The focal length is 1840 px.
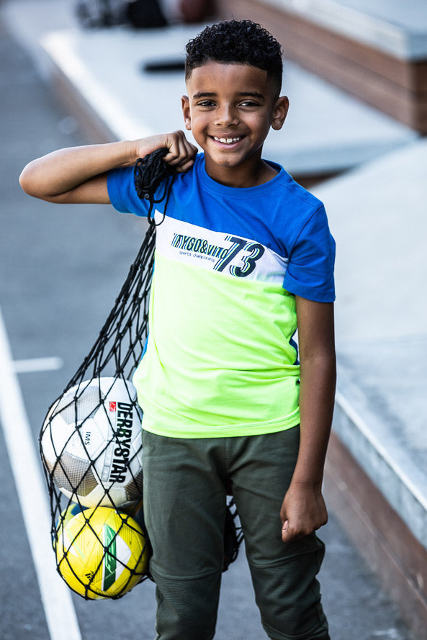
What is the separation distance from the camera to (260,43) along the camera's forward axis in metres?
4.24

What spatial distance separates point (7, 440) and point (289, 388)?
511cm

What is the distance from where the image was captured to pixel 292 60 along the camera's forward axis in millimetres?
19805

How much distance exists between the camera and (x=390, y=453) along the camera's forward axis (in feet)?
20.2

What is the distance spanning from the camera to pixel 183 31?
24903 millimetres

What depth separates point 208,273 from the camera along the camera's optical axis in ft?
14.5

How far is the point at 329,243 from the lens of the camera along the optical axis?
14.2 feet

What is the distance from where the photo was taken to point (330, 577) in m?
7.04

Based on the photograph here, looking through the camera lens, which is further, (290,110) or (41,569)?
(290,110)

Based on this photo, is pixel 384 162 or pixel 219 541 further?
pixel 384 162

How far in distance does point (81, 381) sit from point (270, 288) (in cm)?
104

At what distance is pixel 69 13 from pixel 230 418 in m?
31.3

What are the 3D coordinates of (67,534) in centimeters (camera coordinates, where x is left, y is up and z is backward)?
(41, -60, -509)

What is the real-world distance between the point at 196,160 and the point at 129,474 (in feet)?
2.99

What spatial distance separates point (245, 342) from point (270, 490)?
38 cm

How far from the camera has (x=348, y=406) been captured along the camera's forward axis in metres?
6.84

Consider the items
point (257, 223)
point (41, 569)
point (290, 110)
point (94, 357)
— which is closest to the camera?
point (257, 223)

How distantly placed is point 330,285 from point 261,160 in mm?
412

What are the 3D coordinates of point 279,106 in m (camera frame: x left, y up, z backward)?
(-0.16, 0.52, -4.45)

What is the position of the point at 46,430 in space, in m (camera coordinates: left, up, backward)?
(0.48, -0.32, -5.23)

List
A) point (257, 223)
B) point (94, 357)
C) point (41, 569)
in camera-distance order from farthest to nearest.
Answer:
point (41, 569)
point (94, 357)
point (257, 223)

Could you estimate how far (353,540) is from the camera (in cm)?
740

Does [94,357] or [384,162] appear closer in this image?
[94,357]
